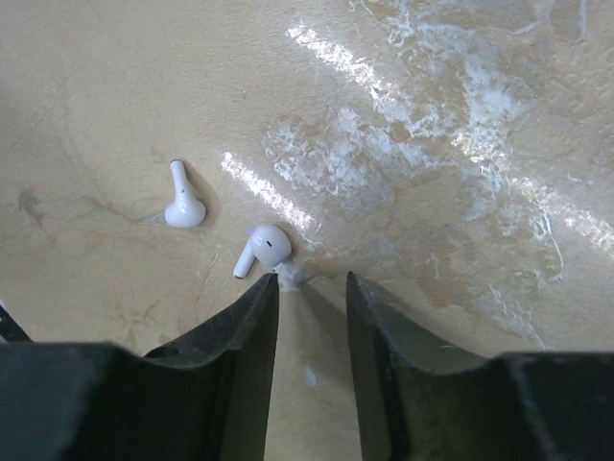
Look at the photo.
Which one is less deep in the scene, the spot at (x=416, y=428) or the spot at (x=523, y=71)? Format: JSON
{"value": "spot at (x=416, y=428)"}
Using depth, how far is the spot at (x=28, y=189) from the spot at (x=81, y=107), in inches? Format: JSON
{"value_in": 2.4}
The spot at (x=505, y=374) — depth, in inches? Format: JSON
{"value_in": 1.3}
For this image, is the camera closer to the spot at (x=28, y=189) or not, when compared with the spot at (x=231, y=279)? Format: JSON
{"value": false}
